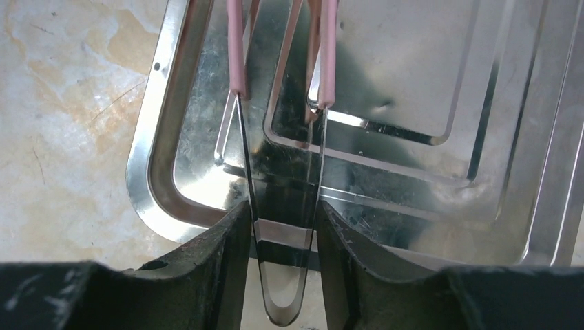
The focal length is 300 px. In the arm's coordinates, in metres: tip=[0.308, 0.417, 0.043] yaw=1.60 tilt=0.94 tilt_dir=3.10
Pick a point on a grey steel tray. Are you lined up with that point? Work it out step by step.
Grey steel tray: pixel (453, 177)
Spot straight below the gripper: (281, 205)
Error right in the image ~ 0.105 m
Error up in the image ~ 0.017 m
Image right, in the arm's axes = (cos(yaw), sin(yaw)) = (cos(1.60), sin(1.60)) = (-0.029, 1.000)
Image up, in the arm's axes = (-sin(yaw), cos(yaw)) = (-1.000, -0.029)
Move = error right * image right + error up * image up = 0.105 * (-0.029, 1.000) + 0.017 * (-1.000, -0.029) = (-0.020, 0.105) m
Target = tip + move = (0.308, 0.417) + (-0.020, 0.105) = (0.288, 0.522) m
Distance to move = sqrt((-0.020)**2 + 0.105**2) = 0.107 m
Lined up (within 0.02 m)? 0.107 >= 0.02, so no
